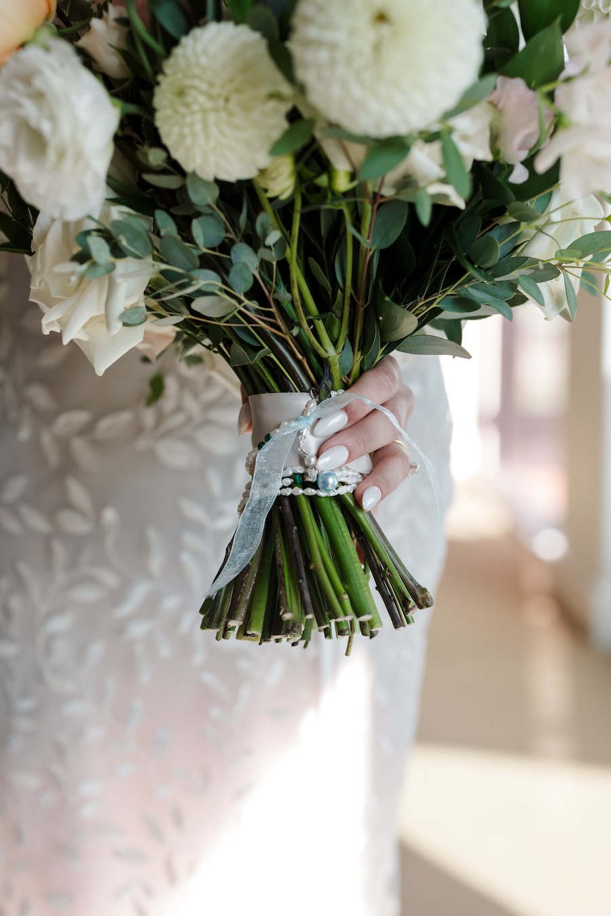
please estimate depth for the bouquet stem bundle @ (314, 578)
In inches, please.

27.3

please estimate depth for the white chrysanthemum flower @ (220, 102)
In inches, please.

22.9

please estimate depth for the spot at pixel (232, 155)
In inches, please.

23.1

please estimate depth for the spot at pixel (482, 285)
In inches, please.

27.7

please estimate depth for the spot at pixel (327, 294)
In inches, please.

27.2

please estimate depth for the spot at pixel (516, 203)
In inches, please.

25.4

